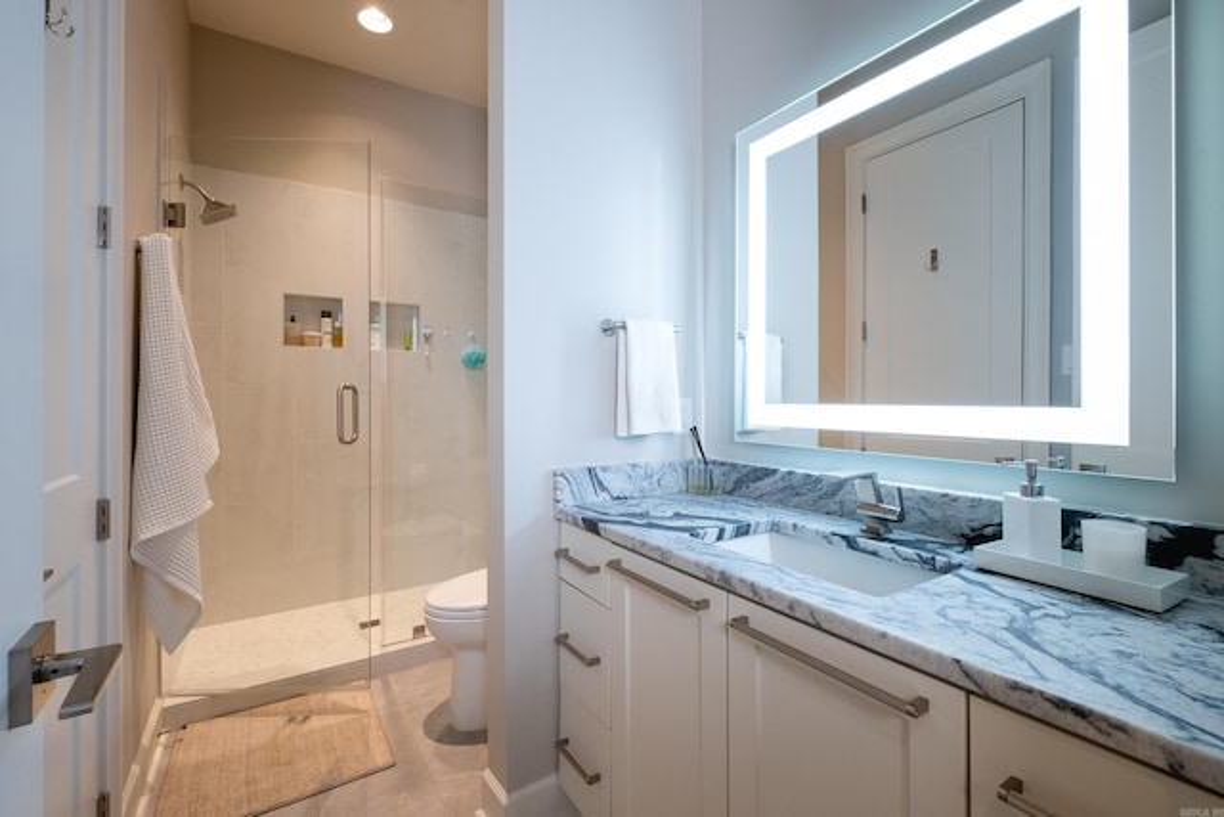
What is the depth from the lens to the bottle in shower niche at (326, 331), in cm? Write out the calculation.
Edge pixels: (326, 309), (326, 348)
Real size across the view ~ 18.4 cm
Size in pixels = 348 - 309 = 39 px
Focal length ~ 520 px
Depth = focal length * real size / size in pixels = 520 * 18.4 / 39 = 245.3 cm
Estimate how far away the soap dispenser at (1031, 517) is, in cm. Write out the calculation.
Edge pixels: (1032, 459), (1032, 558)
Real size across the view ~ 16.9 cm
Size in pixels = 558 - 459 = 99 px
Depth = focal length * real size / size in pixels = 520 * 16.9 / 99 = 88.8 cm
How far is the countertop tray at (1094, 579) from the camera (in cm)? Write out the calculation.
Edge pixels: (973, 554), (1187, 596)
Real size across the view ~ 33.5 cm
Size in pixels = sqrt((1187 - 973)**2 + (596 - 554)**2) = 218 px
Depth = focal length * real size / size in pixels = 520 * 33.5 / 218 = 79.9 cm
